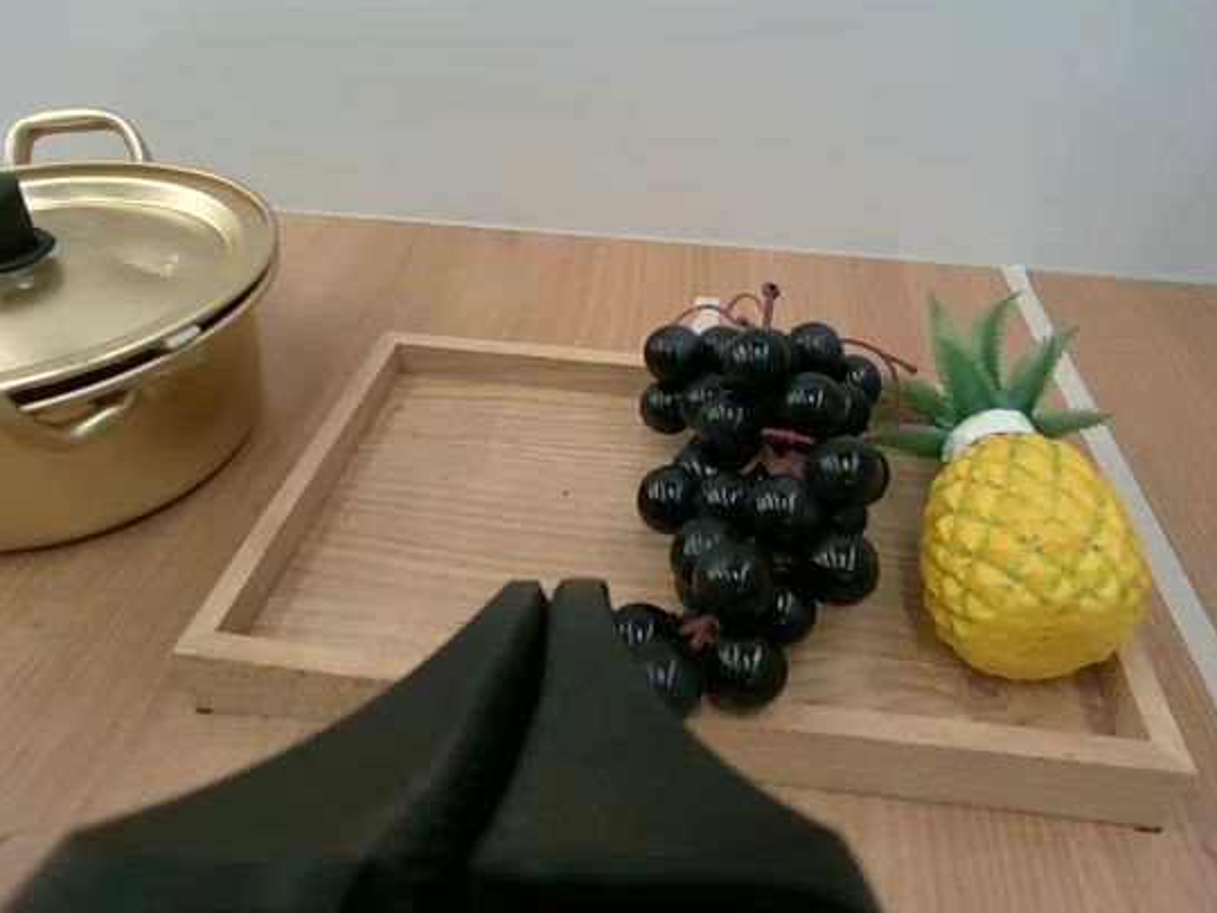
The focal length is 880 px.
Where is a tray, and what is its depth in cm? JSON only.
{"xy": [469, 467], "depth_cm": 31.5}
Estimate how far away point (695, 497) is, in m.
0.261
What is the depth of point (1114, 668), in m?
0.240
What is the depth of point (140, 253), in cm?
30.6
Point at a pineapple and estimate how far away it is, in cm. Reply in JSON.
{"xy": [1035, 573], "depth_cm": 21.8}
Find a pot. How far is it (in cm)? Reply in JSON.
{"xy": [93, 287], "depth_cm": 28.2}
